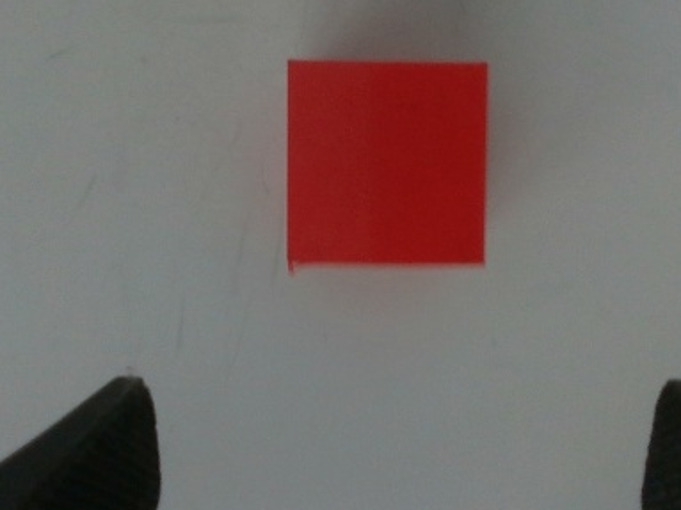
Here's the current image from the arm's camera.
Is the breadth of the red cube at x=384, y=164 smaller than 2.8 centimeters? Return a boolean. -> false
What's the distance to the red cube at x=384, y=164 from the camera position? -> about 19.2 centimeters
